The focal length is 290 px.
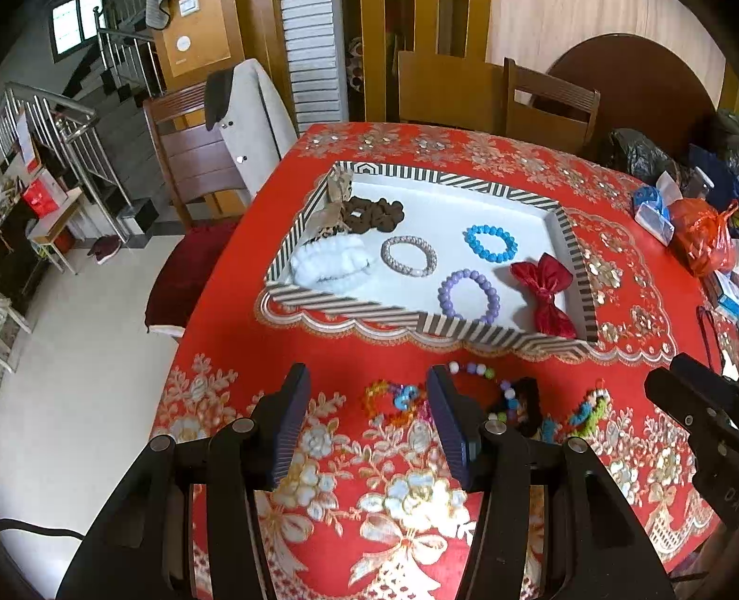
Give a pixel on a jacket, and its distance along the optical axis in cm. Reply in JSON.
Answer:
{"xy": [249, 113], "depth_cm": 64.5}

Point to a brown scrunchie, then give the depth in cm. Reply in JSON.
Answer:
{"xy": [374, 213], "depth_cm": 32.5}

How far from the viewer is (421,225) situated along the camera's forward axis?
0.344m

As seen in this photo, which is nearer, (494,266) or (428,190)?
(494,266)

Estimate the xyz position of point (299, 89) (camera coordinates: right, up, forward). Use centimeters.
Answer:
(-26.2, 78.9, 85.5)

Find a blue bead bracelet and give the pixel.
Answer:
(490, 243)

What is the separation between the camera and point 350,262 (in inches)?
10.76

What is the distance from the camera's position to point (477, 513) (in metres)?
0.171

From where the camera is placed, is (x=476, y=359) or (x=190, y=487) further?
(x=476, y=359)

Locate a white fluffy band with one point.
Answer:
[330, 267]

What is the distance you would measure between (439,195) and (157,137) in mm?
895

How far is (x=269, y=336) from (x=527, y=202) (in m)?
0.370

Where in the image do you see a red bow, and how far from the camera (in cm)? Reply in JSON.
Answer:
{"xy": [543, 287], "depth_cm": 26.6}

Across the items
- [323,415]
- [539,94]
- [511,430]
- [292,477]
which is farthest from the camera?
[539,94]

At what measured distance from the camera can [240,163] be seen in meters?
0.748

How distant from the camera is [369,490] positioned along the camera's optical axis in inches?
7.37

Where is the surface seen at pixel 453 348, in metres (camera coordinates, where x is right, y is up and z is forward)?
(0.077, -0.044, 0.255)

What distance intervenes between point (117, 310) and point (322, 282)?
167.3 centimetres

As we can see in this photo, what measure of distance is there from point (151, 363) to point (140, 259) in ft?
2.698

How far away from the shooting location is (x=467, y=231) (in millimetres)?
340

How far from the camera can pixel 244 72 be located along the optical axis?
1.819ft

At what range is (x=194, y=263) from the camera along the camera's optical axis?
2.479 ft

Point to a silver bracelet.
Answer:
[409, 255]
